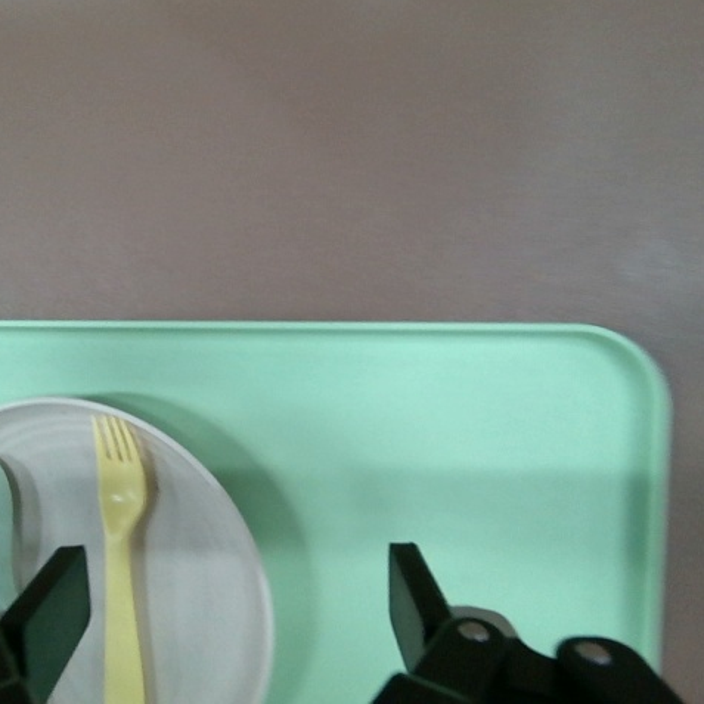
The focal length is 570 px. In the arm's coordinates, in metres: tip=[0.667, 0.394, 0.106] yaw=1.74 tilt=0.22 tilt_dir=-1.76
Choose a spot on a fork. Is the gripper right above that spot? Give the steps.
Fork: at (121, 558)
Where the gripper would land: (296, 472)
Offset right in the picture ~ -0.082 m
Offset up in the picture ~ -0.041 m
Picture right, in the arm's axes = (cos(yaw), sin(yaw)) = (cos(1.74), sin(1.74)) = (-0.168, 0.986)
Picture up, in the arm's axes = (-sin(yaw), cos(yaw)) = (-0.986, -0.168)
Move = offset right * picture right + offset up * picture up = -0.082 * (-0.168, 0.986) + (-0.041) * (-0.986, -0.168) = (0.054, -0.074) m
New position = tip + move = (0.667, 0.394) + (0.054, -0.074) = (0.721, 0.320) m
Distance to move = sqrt(0.054**2 + (-0.074)**2) = 0.092 m
Lined up (within 0.02 m)? 0.092 >= 0.02, so no
